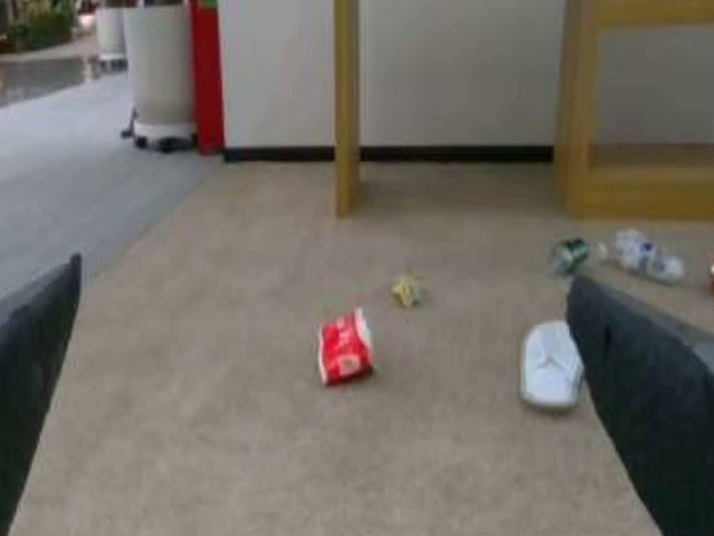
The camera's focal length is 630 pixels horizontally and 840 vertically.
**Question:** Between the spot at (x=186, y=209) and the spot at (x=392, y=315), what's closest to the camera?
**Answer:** spot at (x=392, y=315)

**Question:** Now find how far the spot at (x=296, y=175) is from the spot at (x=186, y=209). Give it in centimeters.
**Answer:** 46

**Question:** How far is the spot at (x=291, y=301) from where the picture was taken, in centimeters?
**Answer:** 136

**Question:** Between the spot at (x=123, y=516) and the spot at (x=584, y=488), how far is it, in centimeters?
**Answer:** 61

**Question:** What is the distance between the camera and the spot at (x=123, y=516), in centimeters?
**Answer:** 79

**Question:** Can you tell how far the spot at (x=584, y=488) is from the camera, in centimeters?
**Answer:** 85

